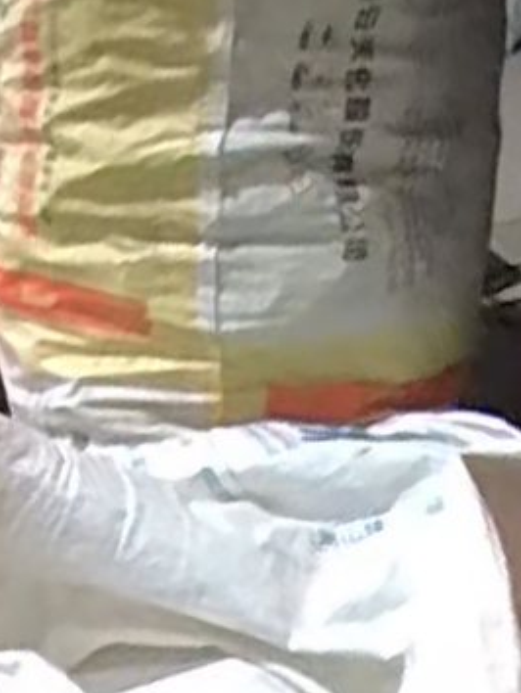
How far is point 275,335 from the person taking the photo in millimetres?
1275

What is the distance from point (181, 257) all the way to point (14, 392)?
0.323m

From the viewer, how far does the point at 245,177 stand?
122.6 cm

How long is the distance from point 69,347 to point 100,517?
0.358 meters

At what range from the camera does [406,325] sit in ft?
4.416

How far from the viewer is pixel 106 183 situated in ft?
4.124

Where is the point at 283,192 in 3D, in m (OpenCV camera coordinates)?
(0.022, -0.147, 1.221)

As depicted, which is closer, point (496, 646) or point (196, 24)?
point (496, 646)

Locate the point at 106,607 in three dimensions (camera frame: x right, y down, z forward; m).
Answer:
(-0.129, 0.218, 1.094)

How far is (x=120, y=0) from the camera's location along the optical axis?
46.57 inches

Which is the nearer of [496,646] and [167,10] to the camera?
[496,646]

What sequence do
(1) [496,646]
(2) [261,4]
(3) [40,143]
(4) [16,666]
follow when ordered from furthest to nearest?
1. (3) [40,143]
2. (2) [261,4]
3. (4) [16,666]
4. (1) [496,646]

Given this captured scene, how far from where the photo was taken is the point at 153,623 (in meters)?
1.103

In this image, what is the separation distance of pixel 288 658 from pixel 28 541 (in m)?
0.241

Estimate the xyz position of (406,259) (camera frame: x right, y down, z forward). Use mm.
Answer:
(148, -89, 1298)

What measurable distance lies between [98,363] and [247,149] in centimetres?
28.5

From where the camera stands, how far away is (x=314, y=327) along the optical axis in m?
1.295

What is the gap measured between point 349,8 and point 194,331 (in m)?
0.354

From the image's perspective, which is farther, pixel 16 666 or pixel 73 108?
pixel 73 108

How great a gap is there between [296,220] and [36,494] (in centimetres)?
38.5

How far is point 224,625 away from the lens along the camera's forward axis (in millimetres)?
1085

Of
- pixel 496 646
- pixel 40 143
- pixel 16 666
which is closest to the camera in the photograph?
pixel 496 646

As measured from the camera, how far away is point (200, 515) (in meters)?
1.149
